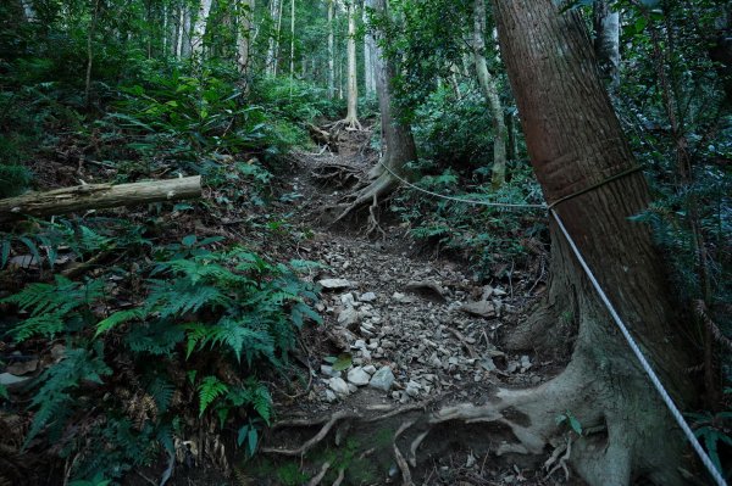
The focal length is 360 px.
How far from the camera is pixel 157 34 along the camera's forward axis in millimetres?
8422

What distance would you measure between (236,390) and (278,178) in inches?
227

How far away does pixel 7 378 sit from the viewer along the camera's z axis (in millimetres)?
2023

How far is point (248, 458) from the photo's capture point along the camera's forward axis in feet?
7.33

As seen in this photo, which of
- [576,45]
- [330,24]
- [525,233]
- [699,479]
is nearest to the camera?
[699,479]

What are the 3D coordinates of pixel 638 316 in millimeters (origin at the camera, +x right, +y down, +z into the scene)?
(1917, 515, 2512)

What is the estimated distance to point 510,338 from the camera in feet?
12.0

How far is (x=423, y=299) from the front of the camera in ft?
14.5

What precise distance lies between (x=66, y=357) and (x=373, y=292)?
9.68 ft

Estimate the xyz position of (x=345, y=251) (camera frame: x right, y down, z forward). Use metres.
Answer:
(-0.31, 0.13, 5.48)

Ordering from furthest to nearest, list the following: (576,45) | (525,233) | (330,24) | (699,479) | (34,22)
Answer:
(330,24) > (34,22) > (525,233) > (576,45) > (699,479)

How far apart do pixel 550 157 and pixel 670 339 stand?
1.51 meters

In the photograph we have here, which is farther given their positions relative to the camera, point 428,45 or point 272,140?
point 272,140

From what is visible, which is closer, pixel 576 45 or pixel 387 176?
pixel 576 45

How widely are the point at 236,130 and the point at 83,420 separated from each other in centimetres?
570

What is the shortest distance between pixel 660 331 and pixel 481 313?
1755 mm

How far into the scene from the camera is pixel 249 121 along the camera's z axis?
22.6 ft

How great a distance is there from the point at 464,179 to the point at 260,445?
580cm

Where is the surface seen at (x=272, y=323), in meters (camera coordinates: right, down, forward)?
(-0.70, 0.60, 2.68)

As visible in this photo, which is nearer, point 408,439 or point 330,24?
point 408,439

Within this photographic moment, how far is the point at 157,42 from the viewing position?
28.0 feet

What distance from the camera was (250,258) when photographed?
2.96 meters

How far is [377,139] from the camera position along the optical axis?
38.7 ft
